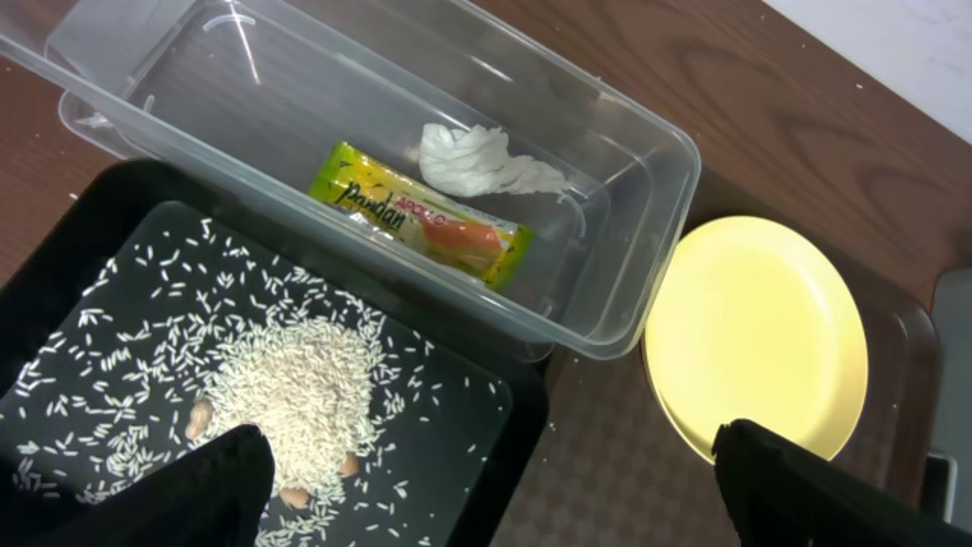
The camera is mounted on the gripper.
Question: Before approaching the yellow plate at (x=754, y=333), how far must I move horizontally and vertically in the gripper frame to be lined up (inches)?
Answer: right by 7.7 inches, down by 5.1 inches

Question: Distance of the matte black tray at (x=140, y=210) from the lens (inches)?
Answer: approx. 11.1 inches

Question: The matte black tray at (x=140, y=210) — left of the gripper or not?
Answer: yes

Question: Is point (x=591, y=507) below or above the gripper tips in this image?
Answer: below

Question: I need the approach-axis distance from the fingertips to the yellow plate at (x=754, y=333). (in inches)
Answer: approx. 9.4 inches

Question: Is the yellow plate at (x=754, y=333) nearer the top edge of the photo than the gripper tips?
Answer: yes

